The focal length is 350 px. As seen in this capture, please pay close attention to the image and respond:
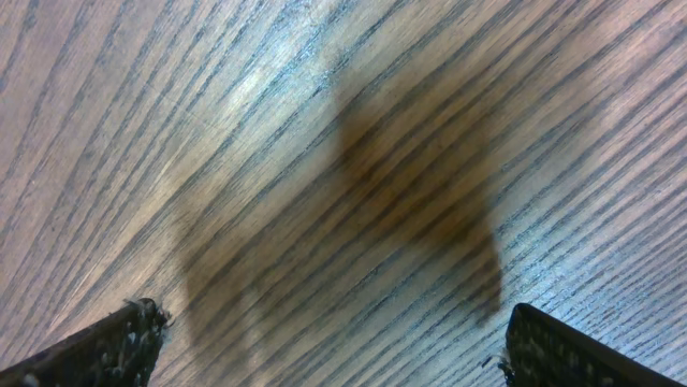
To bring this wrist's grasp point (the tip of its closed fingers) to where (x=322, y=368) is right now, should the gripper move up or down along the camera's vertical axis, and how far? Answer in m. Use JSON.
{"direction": "down", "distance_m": 0.024}

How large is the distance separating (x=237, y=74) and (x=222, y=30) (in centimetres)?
1.1

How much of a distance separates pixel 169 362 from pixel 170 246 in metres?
0.046

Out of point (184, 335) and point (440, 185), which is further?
point (184, 335)

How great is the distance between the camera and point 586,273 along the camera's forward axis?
9.8 centimetres

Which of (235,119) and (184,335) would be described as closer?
(235,119)

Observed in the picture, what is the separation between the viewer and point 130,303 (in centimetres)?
11.7

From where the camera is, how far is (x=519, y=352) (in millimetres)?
90

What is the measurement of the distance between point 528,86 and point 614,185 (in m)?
0.035

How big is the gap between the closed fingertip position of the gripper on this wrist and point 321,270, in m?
0.017

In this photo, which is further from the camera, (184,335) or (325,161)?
(184,335)

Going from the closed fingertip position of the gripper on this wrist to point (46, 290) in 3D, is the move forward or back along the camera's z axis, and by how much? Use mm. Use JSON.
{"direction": "forward", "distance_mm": 24}

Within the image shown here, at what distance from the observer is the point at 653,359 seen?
0.103 meters

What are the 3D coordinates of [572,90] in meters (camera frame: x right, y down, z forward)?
(0.057, -0.025, 0.085)

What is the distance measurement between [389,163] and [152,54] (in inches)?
2.78

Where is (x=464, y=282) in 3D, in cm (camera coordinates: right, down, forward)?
(3.6, 2.6, 10.2)

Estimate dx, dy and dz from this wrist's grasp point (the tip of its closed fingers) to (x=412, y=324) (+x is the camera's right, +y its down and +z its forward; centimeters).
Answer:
(2.3, 0.6, 1.3)

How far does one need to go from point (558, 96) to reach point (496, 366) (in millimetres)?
82

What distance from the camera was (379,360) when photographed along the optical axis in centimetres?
11.2

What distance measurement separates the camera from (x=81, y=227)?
0.363 ft

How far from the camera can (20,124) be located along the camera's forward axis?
0.103 m

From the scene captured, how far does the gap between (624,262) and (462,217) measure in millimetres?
47

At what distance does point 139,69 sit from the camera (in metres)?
0.095

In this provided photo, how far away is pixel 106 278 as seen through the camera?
0.115 metres

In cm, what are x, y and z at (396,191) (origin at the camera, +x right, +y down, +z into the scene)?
(1.6, 0.0, 9.7)
